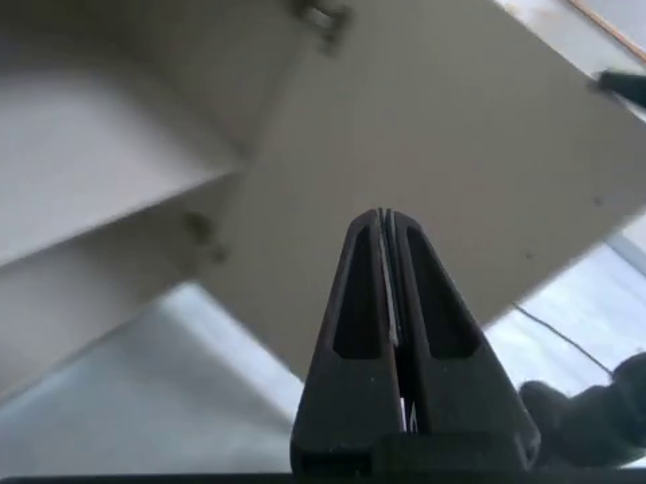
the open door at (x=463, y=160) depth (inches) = 19.4
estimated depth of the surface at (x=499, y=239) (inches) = 20.0
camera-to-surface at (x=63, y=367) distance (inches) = 29.0
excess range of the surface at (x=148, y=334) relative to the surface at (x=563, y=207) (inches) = 15.5
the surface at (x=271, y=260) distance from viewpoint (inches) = 27.4
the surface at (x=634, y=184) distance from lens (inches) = 15.8
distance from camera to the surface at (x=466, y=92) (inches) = 18.2
